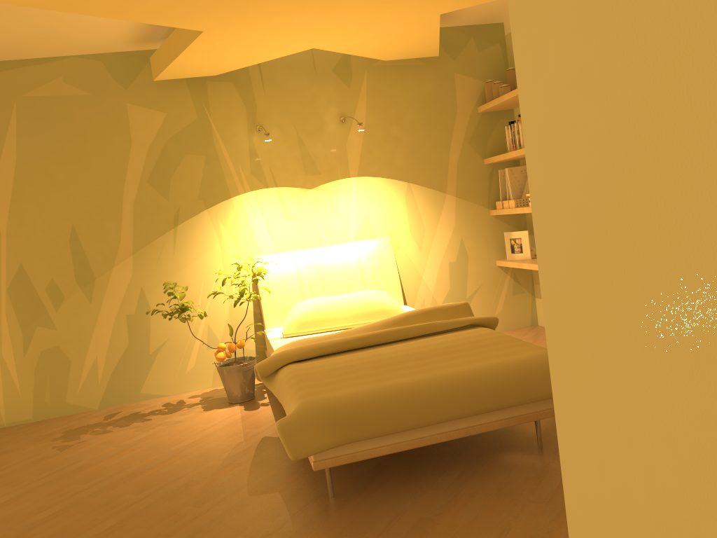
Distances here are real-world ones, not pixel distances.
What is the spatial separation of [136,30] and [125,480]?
8.70ft

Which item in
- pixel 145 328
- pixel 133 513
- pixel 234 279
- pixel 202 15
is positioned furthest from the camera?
pixel 145 328

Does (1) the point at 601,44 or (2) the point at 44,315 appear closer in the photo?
(1) the point at 601,44

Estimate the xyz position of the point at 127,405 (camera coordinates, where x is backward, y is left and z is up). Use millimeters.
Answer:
(-4318, 1604, -947)

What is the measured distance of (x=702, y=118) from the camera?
20.2 inches

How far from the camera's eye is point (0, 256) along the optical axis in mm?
4124

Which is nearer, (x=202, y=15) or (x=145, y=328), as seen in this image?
(x=202, y=15)

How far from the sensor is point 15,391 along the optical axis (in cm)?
419

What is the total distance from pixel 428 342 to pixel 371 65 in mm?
2462

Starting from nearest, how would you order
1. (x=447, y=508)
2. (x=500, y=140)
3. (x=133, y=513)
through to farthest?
(x=447, y=508) < (x=133, y=513) < (x=500, y=140)

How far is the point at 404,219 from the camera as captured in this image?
15.5 feet

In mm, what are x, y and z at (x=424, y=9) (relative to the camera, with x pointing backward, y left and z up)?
(-3427, -365, 1432)

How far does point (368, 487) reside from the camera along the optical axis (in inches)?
98.3

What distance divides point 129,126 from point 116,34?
0.62 metres

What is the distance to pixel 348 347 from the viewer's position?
305cm

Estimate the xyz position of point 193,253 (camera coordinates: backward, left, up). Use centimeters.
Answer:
(-440, 117, 11)

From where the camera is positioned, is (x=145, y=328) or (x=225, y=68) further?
(x=145, y=328)

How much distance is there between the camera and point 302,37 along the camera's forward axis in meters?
3.63

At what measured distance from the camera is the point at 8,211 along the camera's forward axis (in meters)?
4.12

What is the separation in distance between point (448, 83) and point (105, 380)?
3310 millimetres

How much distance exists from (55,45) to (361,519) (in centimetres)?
343

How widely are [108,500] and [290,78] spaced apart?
3.03 m

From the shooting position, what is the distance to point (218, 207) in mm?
4419
